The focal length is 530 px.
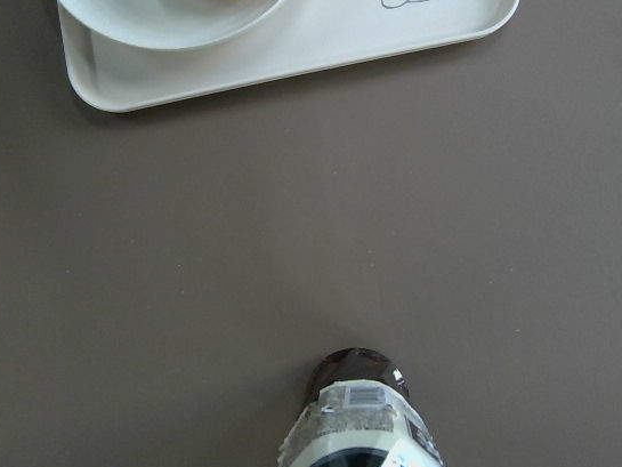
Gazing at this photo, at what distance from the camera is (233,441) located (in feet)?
1.14

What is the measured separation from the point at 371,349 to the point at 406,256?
0.07 metres

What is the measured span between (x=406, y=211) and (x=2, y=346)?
289 mm

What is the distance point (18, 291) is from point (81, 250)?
0.170 feet

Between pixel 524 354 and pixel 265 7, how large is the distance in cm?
28.3

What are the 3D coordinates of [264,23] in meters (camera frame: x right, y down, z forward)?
(-0.032, -0.145, 0.361)

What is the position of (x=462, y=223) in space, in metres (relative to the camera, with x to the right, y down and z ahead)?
(0.100, -0.007, 0.346)

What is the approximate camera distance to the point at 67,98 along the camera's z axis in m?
0.37

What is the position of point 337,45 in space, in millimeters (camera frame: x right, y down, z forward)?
(18, -128, 357)

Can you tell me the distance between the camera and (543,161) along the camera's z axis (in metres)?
0.34

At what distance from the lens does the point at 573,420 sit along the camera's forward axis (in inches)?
13.14

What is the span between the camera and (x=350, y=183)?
1.157ft

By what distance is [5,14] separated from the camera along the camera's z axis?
1.235ft

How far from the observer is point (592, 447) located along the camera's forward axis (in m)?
0.33

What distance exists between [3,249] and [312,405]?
0.26m

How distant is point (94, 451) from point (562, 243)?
33.7cm

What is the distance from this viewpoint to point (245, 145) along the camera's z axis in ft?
1.18

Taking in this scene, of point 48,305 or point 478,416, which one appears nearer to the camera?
point 478,416

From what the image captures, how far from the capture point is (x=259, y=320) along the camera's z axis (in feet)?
1.15

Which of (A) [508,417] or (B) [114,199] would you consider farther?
(B) [114,199]
